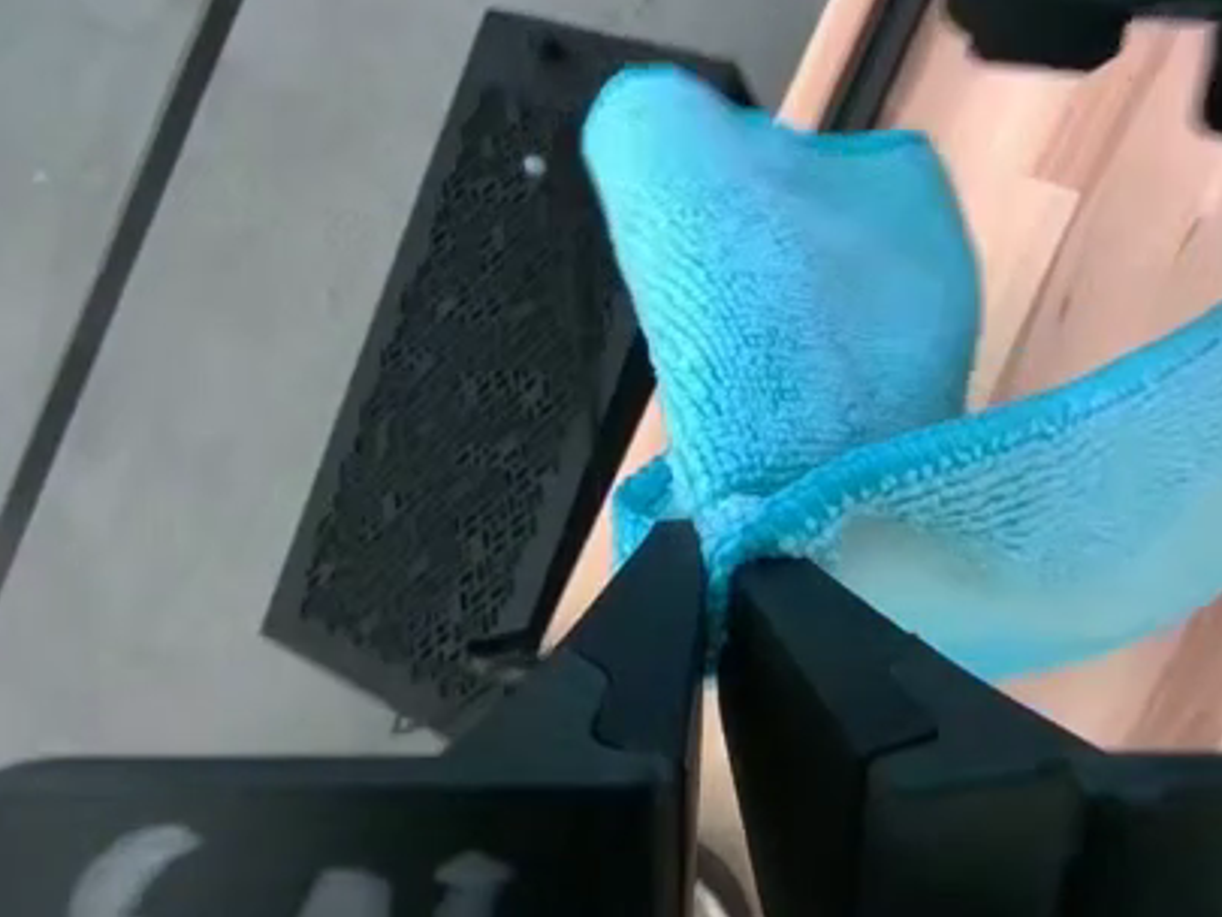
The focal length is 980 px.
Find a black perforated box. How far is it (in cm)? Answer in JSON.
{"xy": [466, 384], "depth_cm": 82.5}
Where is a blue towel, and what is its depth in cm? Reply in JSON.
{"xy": [725, 511], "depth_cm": 10.3}
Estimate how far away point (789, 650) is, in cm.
7.3
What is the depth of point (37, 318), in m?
1.845
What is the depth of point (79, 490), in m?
1.754
